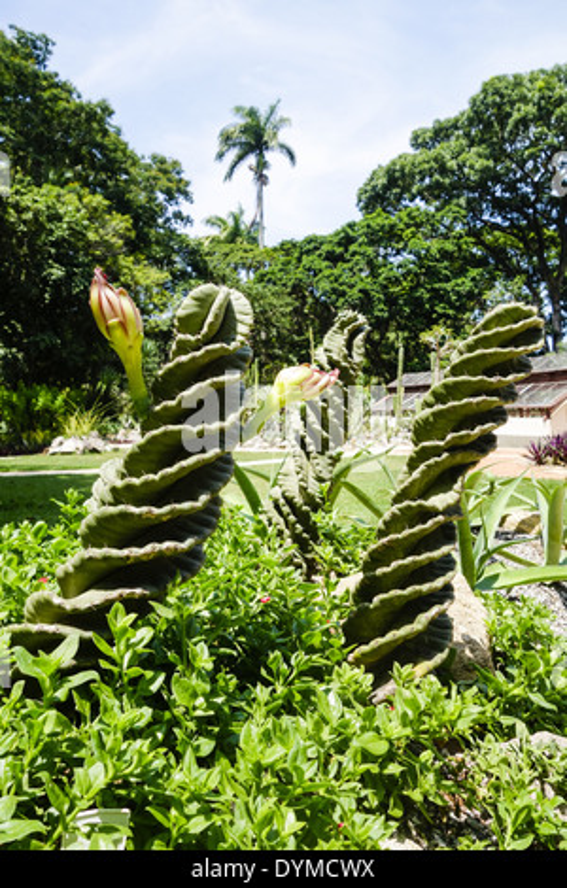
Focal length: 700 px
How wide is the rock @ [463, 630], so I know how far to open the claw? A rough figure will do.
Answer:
0.3 meters.
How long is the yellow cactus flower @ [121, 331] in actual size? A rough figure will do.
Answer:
0.2 meters.
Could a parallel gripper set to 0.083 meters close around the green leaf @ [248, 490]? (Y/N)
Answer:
Y.
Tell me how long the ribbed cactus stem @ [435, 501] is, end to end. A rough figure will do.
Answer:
0.7 meters.
